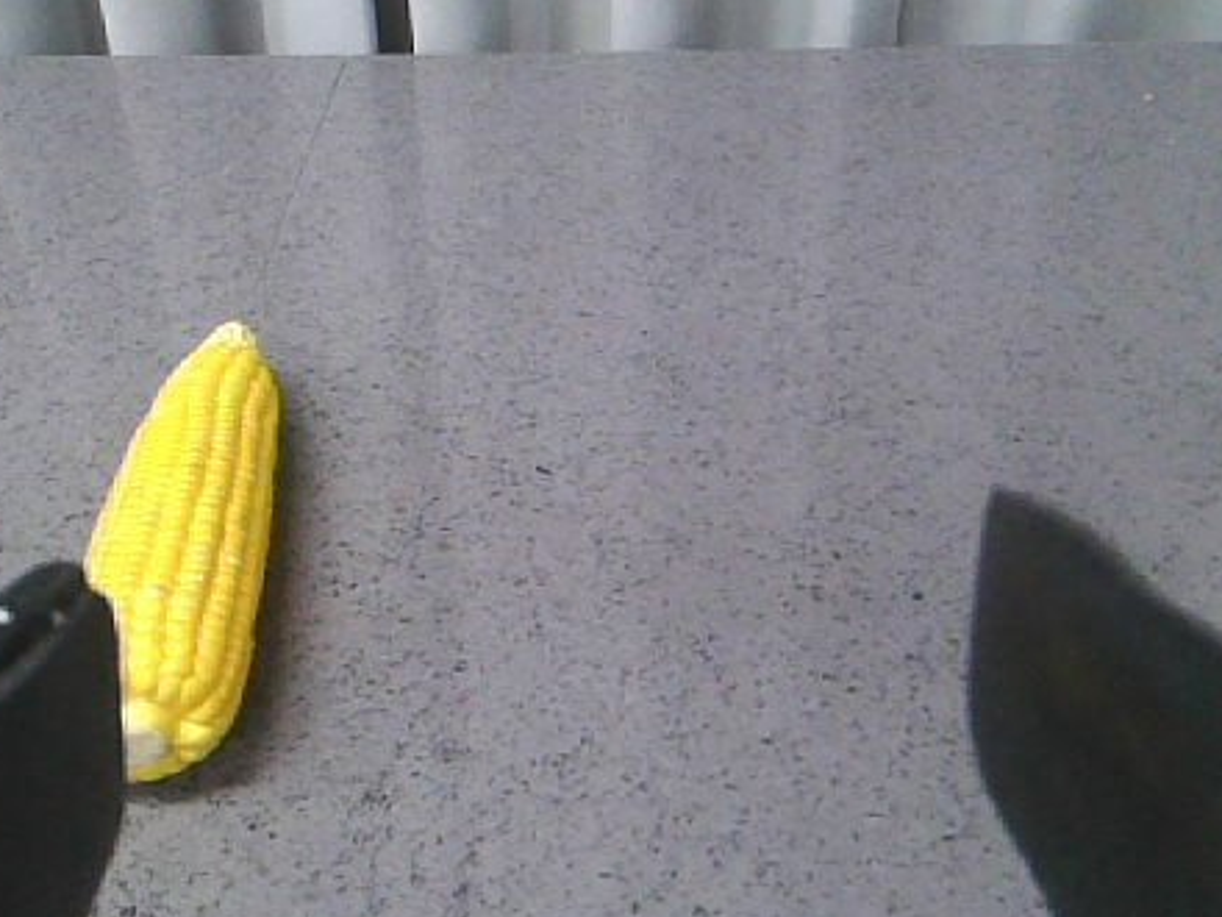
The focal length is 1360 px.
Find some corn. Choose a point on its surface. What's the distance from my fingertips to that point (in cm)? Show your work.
Where the fingertips would meet: at (562, 651), depth ≈ 11.7 cm
Corn: at (181, 537), depth ≈ 37.4 cm
Ahead = object depth - fingertip depth = 37.4 - 11.7 = 25.7 cm
Right of the fingertips ≈ -9.7 cm
Down from the fingertips ≈ 3.9 cm
Total distance = sqrt(ahead^2 + right^2 + down^2) = sqrt(25.7^2 + (-9.7)^2 + 3.9^2) = 27.7 cm
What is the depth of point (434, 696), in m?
0.383
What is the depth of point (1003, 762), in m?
0.112
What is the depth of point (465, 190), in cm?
63.3
